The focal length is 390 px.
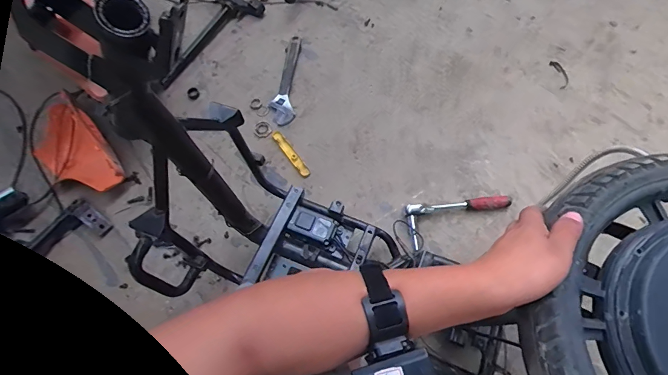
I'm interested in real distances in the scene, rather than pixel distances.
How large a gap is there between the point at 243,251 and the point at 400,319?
589mm

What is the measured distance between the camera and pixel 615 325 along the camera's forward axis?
36.8 cm

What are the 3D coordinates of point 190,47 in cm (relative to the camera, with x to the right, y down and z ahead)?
(-38.4, -37.6, 103.4)

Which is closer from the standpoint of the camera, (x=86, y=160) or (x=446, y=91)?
(x=86, y=160)

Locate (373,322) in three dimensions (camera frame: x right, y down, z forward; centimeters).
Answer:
(3.4, 11.7, 33.4)

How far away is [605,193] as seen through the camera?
40.2 cm

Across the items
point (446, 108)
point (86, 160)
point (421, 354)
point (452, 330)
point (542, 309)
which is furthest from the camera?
point (446, 108)

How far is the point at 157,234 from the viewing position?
522mm

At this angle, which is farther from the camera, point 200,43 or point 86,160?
point 200,43

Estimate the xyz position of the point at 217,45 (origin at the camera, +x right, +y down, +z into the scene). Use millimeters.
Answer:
(-321, -393, 1062)

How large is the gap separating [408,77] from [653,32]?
72.7cm

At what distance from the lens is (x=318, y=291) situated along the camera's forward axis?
1.120 ft

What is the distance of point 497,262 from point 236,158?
0.702 metres

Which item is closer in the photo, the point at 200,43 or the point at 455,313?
the point at 455,313

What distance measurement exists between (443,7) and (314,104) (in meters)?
0.524

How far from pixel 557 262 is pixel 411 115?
71.0 cm

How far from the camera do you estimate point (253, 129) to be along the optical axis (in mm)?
956

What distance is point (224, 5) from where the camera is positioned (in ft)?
3.500

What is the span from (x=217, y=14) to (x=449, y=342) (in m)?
1.002

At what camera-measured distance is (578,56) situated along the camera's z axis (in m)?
1.081

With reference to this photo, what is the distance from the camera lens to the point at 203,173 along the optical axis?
0.563m

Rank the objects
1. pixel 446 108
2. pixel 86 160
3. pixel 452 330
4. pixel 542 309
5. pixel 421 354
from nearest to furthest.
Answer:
pixel 421 354
pixel 542 309
pixel 452 330
pixel 86 160
pixel 446 108

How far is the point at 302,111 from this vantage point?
995 mm
